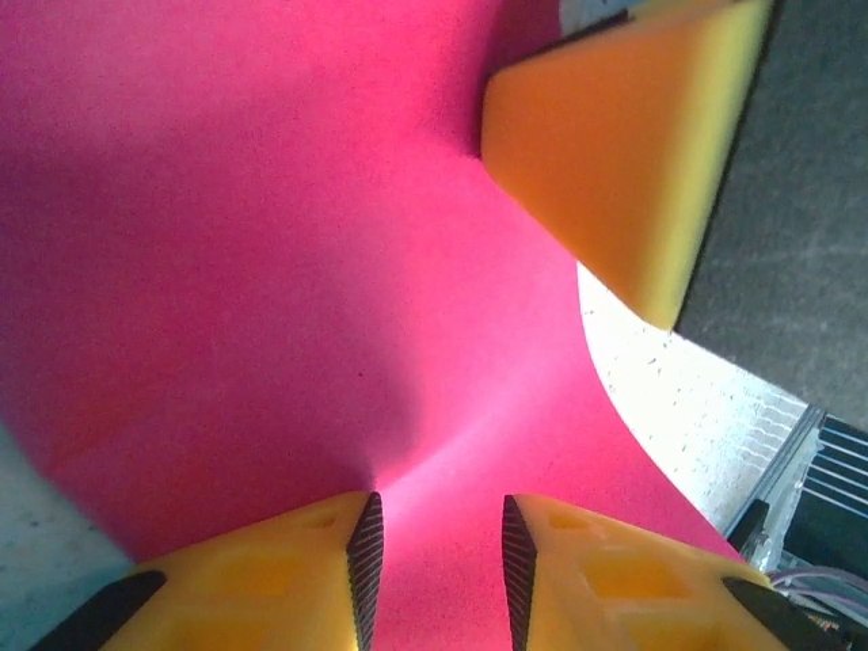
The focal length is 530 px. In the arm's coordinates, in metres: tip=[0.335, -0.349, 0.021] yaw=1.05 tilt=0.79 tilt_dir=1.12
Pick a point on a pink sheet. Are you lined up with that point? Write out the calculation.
Pink sheet: pixel (278, 297)
Spot straight below the gripper: (401, 489)
Offset right in the image ≈ -0.020 m
Offset up in the image ≈ 0.044 m
Image right, in the arm's axes = (cos(yaw), sin(yaw)) = (cos(1.05), sin(1.05)) = (0.498, 0.867)
Image up, in the arm's axes = (-sin(yaw), cos(yaw)) = (-0.867, 0.498)
Move = offset right * image right + offset up * image up = -0.020 * (0.498, 0.867) + 0.044 * (-0.867, 0.498) = (-0.048, 0.005) m
Target = tip + move = (0.335, -0.349) + (-0.048, 0.005) = (0.287, -0.344) m
Length of the move = sqrt((-0.048)^2 + 0.005^2) = 0.048 m
Lined up (within 0.02 m)? 0.048 >= 0.02, so no
